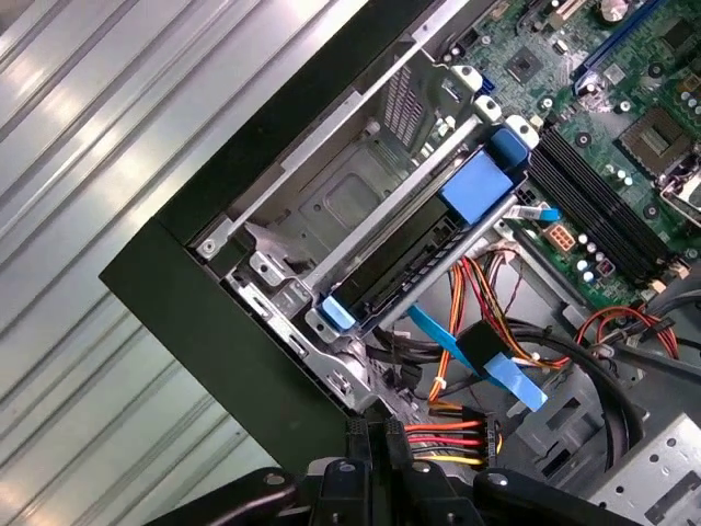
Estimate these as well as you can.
Which is the closer of the two, the spot at column 329, row 176 or the spot at column 435, row 75? Answer: The spot at column 435, row 75, I think.
Can you see whether the spot at column 640, row 365 or the spot at column 76, row 487 is farther from the camera? Answer: The farther one is the spot at column 76, row 487.
Depth reading at the spot at column 418, row 295? I need it in inches. Answer: Maybe 8.0 in.
distance from camera to the spot at column 506, row 201? I need it in inches. Answer: The spot at column 506, row 201 sits about 7.9 in away.
How much distance lies between the spot at column 435, row 75 and the spot at column 640, row 365, point to point? I need it in inches. Answer: 9.1 in or so.
Work out how far the spot at column 267, row 366 is from the camera's viewpoint. I need it in inches. Answer: 7.1 in.
How much is the distance from the spot at column 329, row 176 to the spot at column 267, row 366? I need it in inches. Answer: About 7.9 in apart.
